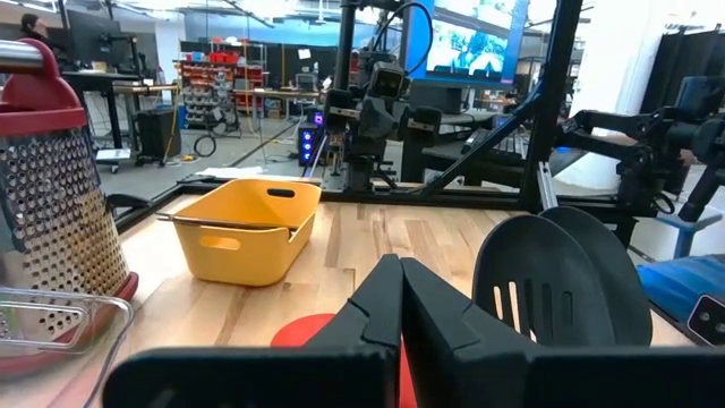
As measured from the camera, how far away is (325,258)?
45.8 cm

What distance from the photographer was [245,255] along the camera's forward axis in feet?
1.279

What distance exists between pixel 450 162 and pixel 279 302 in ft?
1.662

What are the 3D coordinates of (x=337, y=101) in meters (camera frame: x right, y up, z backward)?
(-0.043, 0.161, -0.547)

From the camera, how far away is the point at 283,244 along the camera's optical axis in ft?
1.302

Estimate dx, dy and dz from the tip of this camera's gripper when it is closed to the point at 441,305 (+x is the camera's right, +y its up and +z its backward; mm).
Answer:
(5, 0, 35)

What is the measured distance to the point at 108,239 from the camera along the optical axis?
1.153 ft

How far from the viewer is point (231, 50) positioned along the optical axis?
13.091 feet

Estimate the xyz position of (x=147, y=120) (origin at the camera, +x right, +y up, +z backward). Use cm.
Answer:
(-194.8, 79.5, -325.6)

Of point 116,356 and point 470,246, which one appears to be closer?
point 116,356

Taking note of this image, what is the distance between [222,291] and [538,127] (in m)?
0.609

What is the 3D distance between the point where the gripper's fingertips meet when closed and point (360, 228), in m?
0.431

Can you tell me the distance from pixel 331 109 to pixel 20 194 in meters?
0.374

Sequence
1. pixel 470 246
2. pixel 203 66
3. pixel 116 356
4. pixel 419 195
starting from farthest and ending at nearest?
pixel 203 66, pixel 419 195, pixel 470 246, pixel 116 356

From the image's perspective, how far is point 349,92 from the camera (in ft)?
1.805

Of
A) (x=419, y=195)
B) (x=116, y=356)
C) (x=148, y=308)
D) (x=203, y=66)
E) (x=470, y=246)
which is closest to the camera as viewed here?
(x=116, y=356)

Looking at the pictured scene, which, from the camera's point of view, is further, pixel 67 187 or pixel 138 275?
pixel 138 275

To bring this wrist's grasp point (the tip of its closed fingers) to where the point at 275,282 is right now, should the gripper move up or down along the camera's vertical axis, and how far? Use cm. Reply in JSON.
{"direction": "down", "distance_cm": 6.2}

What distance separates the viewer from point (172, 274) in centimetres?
40.7

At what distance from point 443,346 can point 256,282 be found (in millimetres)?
360

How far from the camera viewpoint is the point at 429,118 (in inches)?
22.15

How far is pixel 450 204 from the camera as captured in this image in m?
0.653

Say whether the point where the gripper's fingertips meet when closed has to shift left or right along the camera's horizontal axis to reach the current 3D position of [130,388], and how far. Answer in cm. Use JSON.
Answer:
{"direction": "left", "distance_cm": 3.3}

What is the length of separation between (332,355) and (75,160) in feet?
1.236

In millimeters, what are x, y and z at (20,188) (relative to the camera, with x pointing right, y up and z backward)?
(-257, 16, -270)

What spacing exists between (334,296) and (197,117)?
416.6 cm

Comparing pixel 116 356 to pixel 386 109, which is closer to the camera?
pixel 116 356
